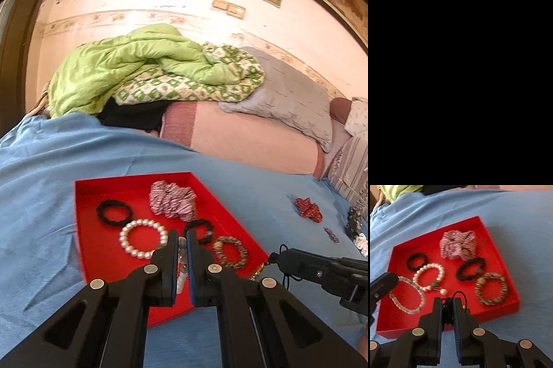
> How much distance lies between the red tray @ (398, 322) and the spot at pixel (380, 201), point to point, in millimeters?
741 mm.
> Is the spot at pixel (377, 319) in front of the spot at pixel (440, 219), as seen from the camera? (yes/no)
Yes.
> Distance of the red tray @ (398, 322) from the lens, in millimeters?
262 mm.
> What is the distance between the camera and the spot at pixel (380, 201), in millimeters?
692 mm.
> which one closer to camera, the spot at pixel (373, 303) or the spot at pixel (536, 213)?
The spot at pixel (373, 303).
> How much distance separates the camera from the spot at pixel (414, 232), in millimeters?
435 mm.
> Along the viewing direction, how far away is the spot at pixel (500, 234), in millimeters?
333 mm.
